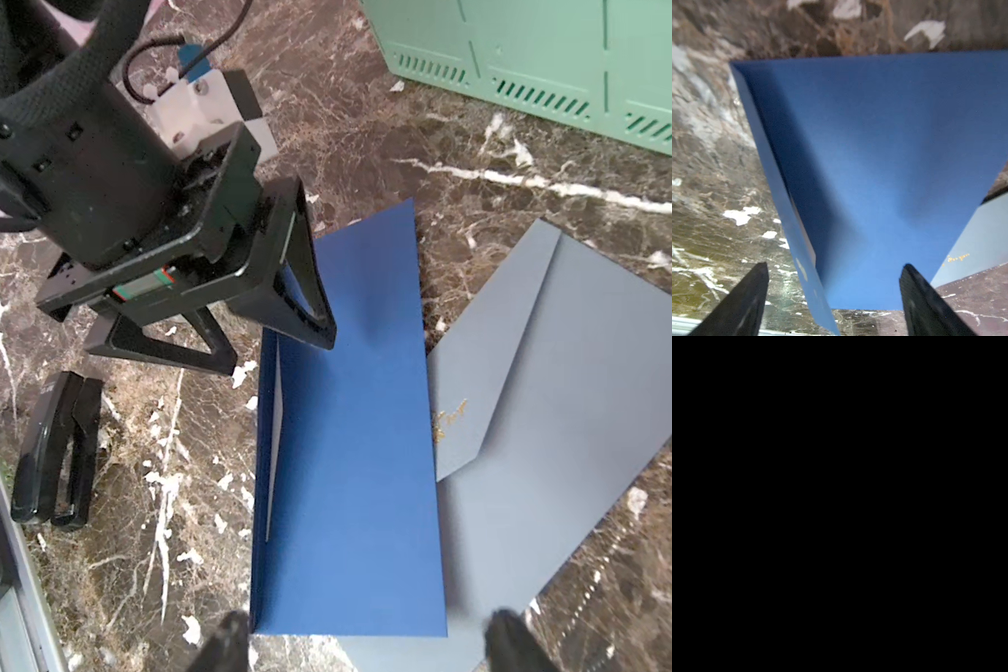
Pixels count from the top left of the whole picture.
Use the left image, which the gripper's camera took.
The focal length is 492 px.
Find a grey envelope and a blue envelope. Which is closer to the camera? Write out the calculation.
Grey envelope: at (596, 376), depth ≈ 22.9 cm
Blue envelope: at (352, 467), depth ≈ 26.3 cm
Comparison: 22.9 < 26.3
Closer: grey envelope
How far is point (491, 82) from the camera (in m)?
0.287
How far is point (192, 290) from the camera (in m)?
0.192
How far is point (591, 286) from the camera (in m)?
0.242
